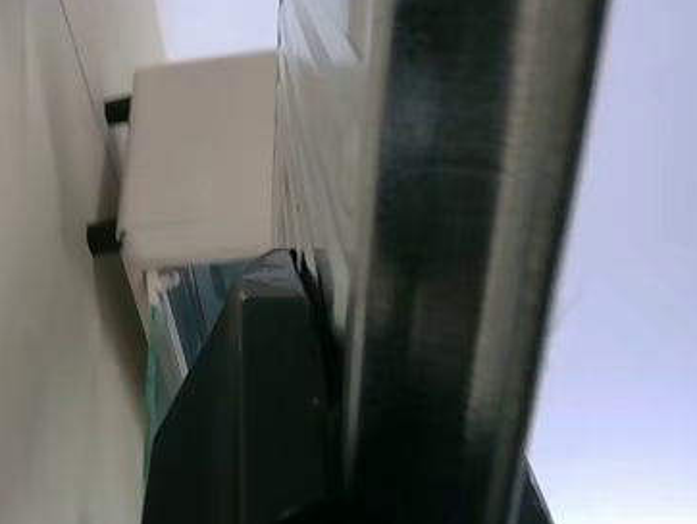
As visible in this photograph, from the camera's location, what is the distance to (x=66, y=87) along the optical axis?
0.969ft

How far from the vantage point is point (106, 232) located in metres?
0.308

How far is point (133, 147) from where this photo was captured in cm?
34.4

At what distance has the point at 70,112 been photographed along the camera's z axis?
0.982 feet

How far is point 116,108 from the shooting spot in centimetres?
36.8

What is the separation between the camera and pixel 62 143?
28.2 cm
